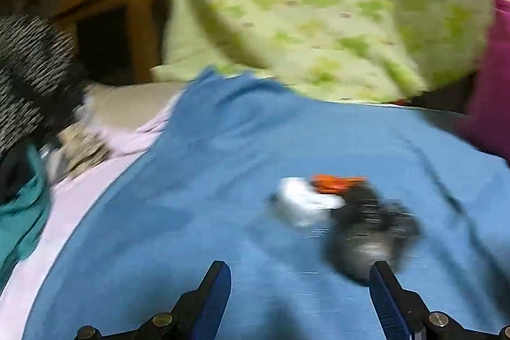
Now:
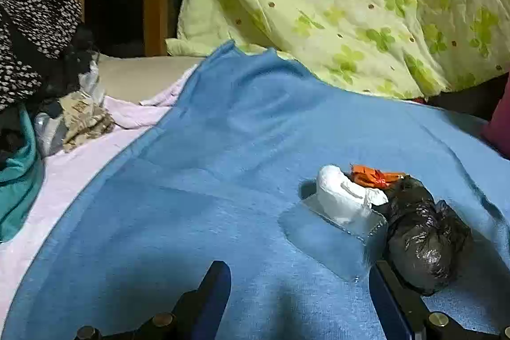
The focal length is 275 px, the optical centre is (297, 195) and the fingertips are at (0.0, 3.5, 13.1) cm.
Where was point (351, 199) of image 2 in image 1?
[309, 205]
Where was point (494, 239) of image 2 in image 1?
[453, 232]
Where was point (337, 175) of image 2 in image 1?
[296, 185]
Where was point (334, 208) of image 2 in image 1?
[292, 215]
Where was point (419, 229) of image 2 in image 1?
[363, 227]
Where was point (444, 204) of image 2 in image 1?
[394, 202]
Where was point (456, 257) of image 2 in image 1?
[399, 250]
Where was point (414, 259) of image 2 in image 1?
[359, 255]
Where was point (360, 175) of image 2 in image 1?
[318, 183]
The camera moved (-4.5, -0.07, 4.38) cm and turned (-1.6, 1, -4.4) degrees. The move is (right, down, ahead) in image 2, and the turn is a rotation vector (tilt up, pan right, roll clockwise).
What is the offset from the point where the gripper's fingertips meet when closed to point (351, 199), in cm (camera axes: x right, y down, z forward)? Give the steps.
Same point in image 1: (309, 205)
Lens distortion: small
With the camera's turn undone = (309, 205) rotated by (1.6, -1, 4.4) degrees = (304, 198)
Shift in x = 304 − 351 = -47 px
Pixels from centre = 304 − 297 = 7 px
Depth = (focal length × move right − pixels from centre × move ahead) ÷ shift = (275 × (-4.5) − 7 × 4.38) ÷ (-47) = (-1237.5 − 30.66) ÷ (-47) = -1268.16 ÷ (-47) = 27.0 cm
Right of the camera = (x − centre x) × depth ÷ focal length = (351 − 297) × 27.0 ÷ 275 = 5.3 cm
Down from the camera = (y − centre y) × depth ÷ focal length = (199 − 195) × 27.0 ÷ 275 = 0.4 cm
Offset = (right, down, depth) − fingertips = (5.3, 0.4, 27.0) − (0.0, 3.5, 13.1) = (5.3, -3.1, 13.9) cm
Would closing now pinch that exact spot? no
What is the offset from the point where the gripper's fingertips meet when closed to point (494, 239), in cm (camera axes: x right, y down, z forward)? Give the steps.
Same point in image 1: (453, 232)
Lens distortion: too large to triangulate
Estimated depth ≈ 24.7 cm
Right of the camera ≈ 22.1 cm
Down from the camera ≈ 5.0 cm
Offset = (right, down, depth) − fingertips = (22.1, 5.0, 24.7) − (0.0, 3.5, 13.1) = (22.1, 1.5, 11.6) cm
Would closing now pinch that exact spot? no
